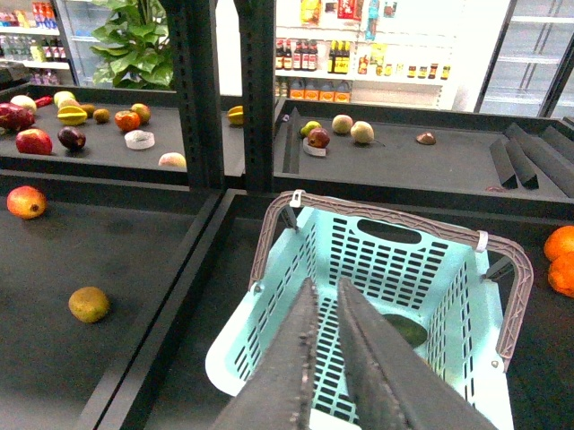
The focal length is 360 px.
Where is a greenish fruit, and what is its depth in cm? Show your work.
Position in the image: (88, 304)
Edge pixels: (76, 291), (103, 317)
Span in the image = √((103 − 76)² + (317 − 291)²) = 37 px
Real span ≈ 6.9 cm
Depth = focal length × real span / span in the image = 360 × 6.9 / 37 = 67.1 cm
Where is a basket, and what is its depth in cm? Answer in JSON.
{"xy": [395, 270], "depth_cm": 64.9}
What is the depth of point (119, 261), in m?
0.785
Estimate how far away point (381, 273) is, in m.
0.661
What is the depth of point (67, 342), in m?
0.598
